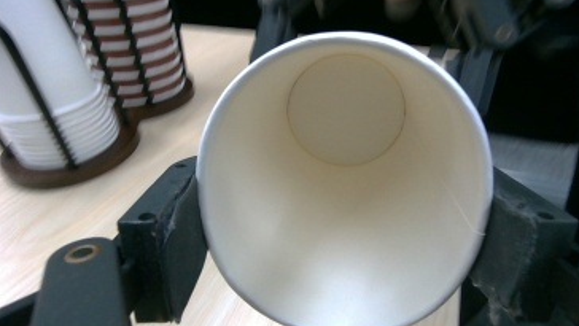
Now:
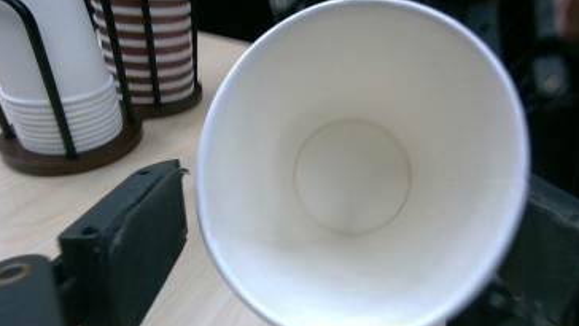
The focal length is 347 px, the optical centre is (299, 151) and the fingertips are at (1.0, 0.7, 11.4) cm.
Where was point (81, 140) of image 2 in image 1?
[80, 150]
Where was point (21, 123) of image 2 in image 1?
[19, 140]
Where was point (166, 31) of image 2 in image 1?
[147, 28]
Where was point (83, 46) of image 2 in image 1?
[65, 57]
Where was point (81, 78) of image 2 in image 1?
[69, 88]
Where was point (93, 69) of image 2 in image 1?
[79, 77]
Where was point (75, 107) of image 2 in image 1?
[68, 118]
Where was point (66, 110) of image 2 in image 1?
[59, 122]
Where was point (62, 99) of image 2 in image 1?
[54, 111]
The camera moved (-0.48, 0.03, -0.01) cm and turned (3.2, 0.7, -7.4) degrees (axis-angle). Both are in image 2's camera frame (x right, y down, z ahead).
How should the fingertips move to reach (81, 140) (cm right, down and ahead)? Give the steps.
Match in image 1: (80, 150)
Lens distortion: small
Without the rotation = (80, 150) rotated by (-3.2, -0.7, 7.4) degrees = (75, 141)
Parallax in x = 75 − 81 = -6 px, too small to triangulate
Depth by eye ≈ 26.3 cm
Right of the camera ≈ -16.7 cm
Down from the camera ≈ -0.8 cm
From the fingertips = (right, down, depth) − fingertips = (-16.7, -0.8, 26.3) − (1.0, 0.7, 11.4) = (-17.7, -1.5, 14.9) cm
Is that point where the fingertips would close? no
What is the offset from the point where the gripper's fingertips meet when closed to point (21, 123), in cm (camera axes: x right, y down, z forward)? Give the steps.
Match in image 1: (19, 140)
Lens distortion: small
Without the rotation = (19, 140) rotated by (-3.2, -0.7, 7.4) degrees = (15, 123)
Parallax in x = 15 − 21 = -6 px, too small to triangulate
Depth by eye ≈ 25.1 cm
Right of the camera ≈ -20.4 cm
Down from the camera ≈ -2.1 cm
From the fingertips = (right, down, depth) − fingertips = (-20.4, -2.1, 25.1) − (1.0, 0.7, 11.4) = (-21.4, -2.8, 13.7) cm
Is that point where the fingertips would close? no
